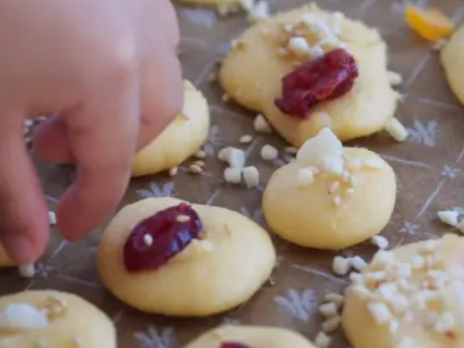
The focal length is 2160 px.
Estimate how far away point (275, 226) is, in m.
0.453
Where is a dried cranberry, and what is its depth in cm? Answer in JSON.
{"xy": [317, 83], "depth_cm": 47.5}
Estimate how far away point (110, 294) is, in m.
0.442
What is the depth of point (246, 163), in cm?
47.6
